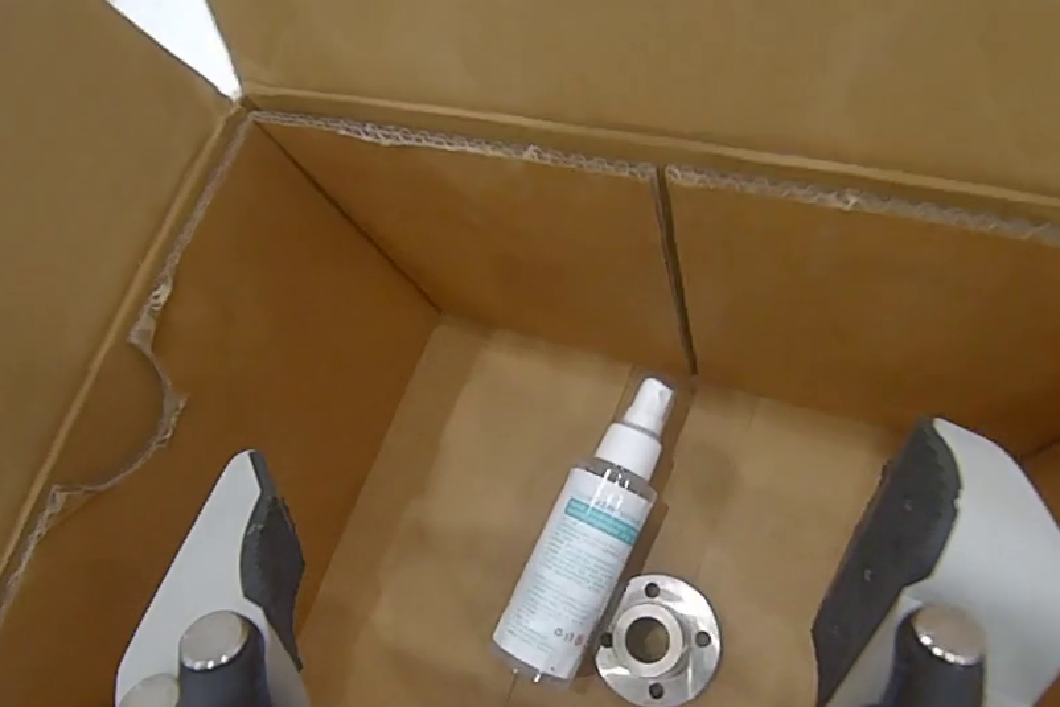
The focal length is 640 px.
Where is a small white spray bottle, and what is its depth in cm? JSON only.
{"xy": [603, 505], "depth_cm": 26.7}
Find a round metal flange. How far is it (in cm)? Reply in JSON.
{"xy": [662, 641], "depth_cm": 27.0}
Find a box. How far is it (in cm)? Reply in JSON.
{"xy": [1032, 107], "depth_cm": 12.0}
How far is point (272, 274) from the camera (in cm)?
23.9
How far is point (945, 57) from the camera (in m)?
0.122
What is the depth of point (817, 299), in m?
0.198
